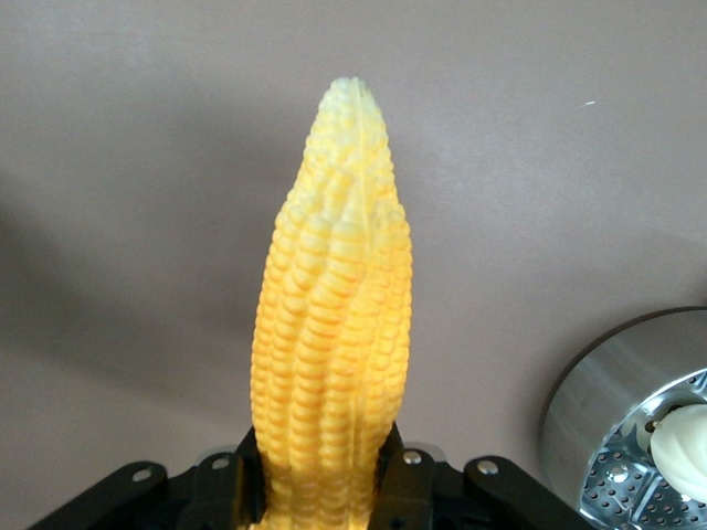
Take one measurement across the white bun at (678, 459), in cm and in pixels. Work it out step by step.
Physical size ≈ 6.6 cm
Edge pixels: (678, 407), (678, 491)
Apparent size = 491 − 407 = 84 px
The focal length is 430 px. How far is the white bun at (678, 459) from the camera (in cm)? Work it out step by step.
Distance from the camera = focal length × physical size ÷ apparent size = 430 × 6.6 ÷ 84 = 33.8 cm
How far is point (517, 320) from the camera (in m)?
0.348
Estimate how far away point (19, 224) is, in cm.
36.0
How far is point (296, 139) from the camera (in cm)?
32.5
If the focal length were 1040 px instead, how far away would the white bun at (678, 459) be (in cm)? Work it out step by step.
Distance from the camera = focal length × physical size ÷ apparent size = 1040 × 6.6 ÷ 84 = 81.7 cm
